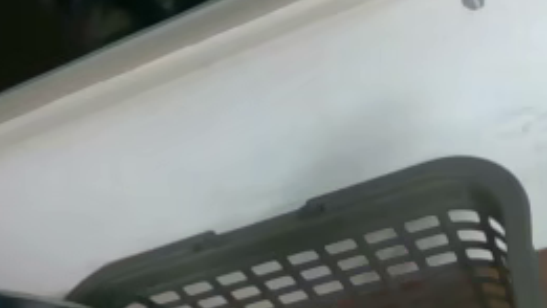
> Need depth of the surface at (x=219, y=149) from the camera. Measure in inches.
about 27.4 inches
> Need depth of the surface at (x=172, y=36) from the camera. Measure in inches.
about 25.2 inches
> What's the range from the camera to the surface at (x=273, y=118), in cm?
about 65.5 centimeters
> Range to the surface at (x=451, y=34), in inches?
about 22.2 inches
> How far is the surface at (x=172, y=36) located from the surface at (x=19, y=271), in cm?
about 41.5 centimeters
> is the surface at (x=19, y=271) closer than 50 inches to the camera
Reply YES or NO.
YES
